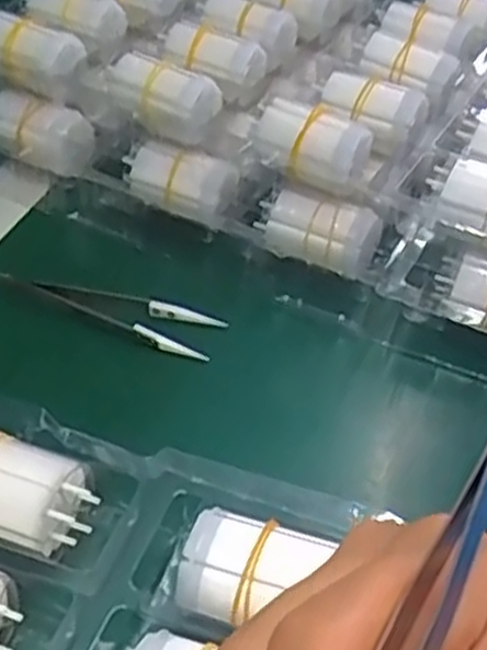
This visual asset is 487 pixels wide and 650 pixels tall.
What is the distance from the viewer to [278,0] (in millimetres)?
579

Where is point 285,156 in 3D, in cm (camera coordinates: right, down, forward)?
(2.3, -8.9, 44.4)

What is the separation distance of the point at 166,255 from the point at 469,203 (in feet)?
0.557

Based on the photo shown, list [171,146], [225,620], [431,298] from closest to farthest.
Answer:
[225,620], [431,298], [171,146]

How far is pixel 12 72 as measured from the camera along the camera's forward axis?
20.11 inches

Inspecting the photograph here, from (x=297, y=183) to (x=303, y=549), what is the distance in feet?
0.719

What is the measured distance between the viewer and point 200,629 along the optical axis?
28.3 cm

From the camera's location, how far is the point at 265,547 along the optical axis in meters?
0.294

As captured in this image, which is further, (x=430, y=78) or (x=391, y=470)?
(x=430, y=78)

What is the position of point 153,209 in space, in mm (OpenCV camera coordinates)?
(-51, -65, 476)

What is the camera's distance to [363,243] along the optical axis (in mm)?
441

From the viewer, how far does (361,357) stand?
0.437 m

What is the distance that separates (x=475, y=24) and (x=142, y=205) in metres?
0.264

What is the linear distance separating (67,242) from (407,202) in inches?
7.84

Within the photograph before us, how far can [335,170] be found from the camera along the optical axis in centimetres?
43.3

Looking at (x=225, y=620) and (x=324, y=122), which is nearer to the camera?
(x=225, y=620)

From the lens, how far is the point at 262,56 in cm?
52.2

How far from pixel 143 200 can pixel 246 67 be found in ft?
0.339

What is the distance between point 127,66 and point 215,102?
0.174ft

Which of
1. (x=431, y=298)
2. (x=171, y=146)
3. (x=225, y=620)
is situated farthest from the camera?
(x=171, y=146)

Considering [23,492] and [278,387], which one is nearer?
[23,492]

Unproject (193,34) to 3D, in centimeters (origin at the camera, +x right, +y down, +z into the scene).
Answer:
(-2.9, -17.4, 51.2)

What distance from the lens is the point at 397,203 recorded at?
0.425 metres
